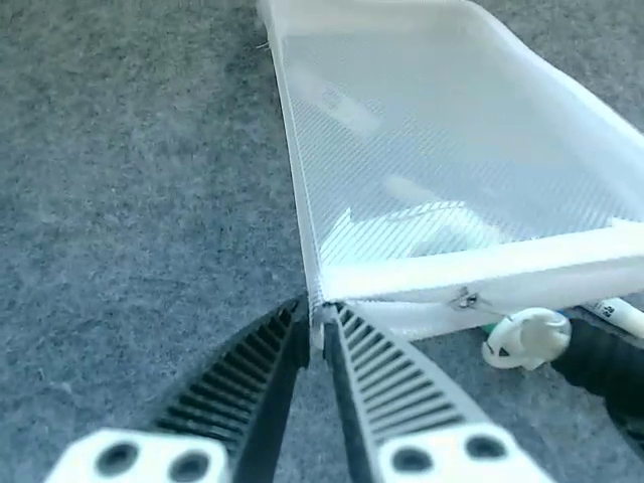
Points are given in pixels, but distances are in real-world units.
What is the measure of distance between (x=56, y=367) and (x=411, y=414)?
0.584 feet

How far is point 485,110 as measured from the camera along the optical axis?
0.244m

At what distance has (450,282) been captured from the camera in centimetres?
12.8

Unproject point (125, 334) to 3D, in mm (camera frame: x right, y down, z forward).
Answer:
(-89, 42, 206)

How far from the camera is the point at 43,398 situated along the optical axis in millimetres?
195

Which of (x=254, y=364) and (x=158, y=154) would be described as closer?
(x=254, y=364)

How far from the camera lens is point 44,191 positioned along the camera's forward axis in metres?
0.231

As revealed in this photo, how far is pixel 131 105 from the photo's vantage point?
0.827 ft

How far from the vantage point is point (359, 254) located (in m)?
0.198

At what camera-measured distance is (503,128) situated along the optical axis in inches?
9.34

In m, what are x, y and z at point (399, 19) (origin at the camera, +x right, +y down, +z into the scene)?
(0.048, -0.136, 0.278)

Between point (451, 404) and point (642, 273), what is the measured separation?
9.4 cm

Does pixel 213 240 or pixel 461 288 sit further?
pixel 213 240

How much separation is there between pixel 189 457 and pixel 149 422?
0.013 m

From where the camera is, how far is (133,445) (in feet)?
0.246

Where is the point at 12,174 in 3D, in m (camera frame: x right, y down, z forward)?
(-0.159, -0.035, 0.234)

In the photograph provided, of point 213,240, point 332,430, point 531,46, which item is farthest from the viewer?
point 531,46

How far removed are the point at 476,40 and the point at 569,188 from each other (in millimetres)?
114

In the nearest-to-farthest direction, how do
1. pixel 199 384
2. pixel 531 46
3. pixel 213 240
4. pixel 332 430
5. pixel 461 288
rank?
pixel 199 384
pixel 461 288
pixel 332 430
pixel 213 240
pixel 531 46

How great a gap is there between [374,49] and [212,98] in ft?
0.320

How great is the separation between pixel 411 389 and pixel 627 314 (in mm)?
168

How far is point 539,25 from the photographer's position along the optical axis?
285 mm

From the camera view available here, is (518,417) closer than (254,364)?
No
